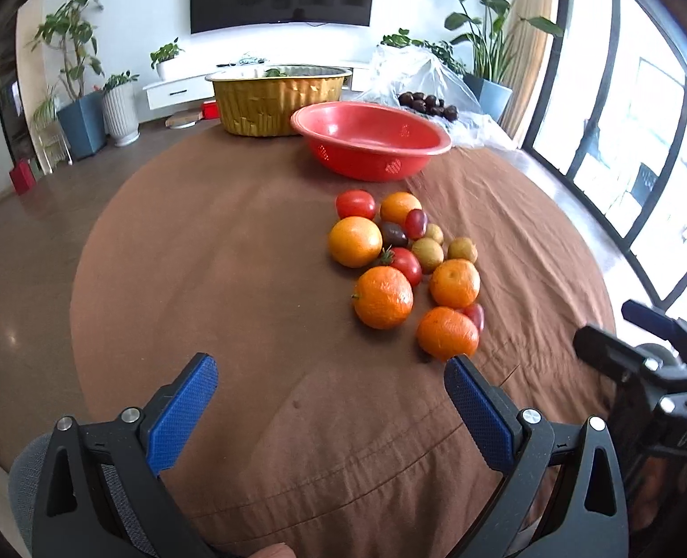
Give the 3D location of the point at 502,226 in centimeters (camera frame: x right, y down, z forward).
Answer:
(19.1, -6.2, 28.5)

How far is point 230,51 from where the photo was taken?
1.427 m

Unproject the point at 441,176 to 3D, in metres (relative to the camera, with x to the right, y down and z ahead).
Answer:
(0.135, -0.138, 0.341)

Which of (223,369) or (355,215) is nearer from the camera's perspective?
(223,369)

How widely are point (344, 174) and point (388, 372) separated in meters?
0.220

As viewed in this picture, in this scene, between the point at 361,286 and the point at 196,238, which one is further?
the point at 196,238

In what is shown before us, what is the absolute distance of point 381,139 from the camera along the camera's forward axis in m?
0.372

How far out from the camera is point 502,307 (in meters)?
0.204

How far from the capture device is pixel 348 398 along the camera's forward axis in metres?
0.148

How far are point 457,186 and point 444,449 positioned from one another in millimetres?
311

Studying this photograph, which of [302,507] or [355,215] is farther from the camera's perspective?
[355,215]

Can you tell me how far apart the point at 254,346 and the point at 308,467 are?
0.264ft

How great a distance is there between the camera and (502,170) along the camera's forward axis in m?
0.410

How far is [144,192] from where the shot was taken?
26.2 cm

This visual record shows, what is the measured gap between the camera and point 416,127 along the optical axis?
1.115 ft

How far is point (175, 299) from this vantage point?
0.175 metres

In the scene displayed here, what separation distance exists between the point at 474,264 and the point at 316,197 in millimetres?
167
